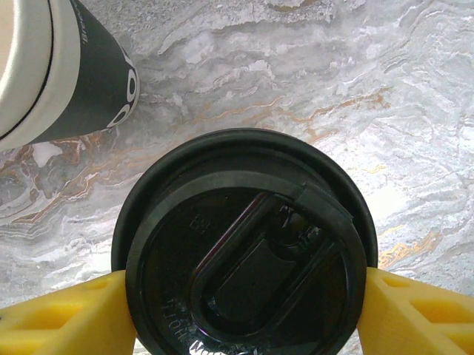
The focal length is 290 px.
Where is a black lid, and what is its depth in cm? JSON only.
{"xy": [246, 255], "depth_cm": 7.8}
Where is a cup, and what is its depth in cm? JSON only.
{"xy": [69, 84], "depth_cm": 10.7}
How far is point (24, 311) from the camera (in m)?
0.067
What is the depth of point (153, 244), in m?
0.080
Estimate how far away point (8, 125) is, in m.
0.090
